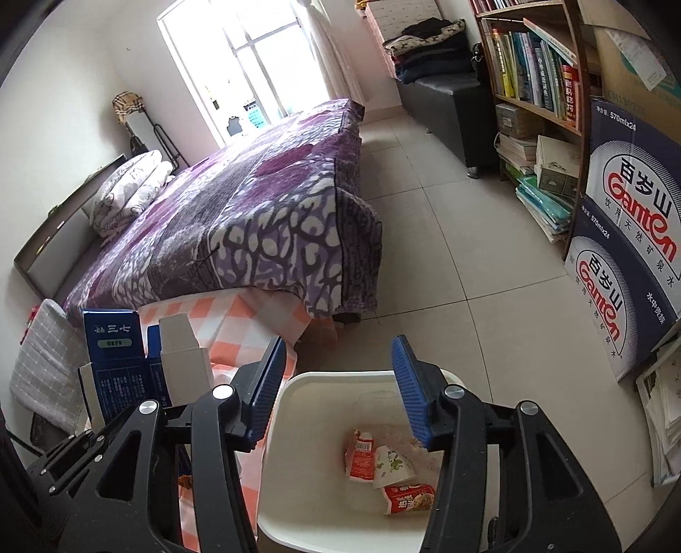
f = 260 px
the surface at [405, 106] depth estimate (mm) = 1768
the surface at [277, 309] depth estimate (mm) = 529
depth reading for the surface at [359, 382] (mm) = 294
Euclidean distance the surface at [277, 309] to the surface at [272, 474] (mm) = 340
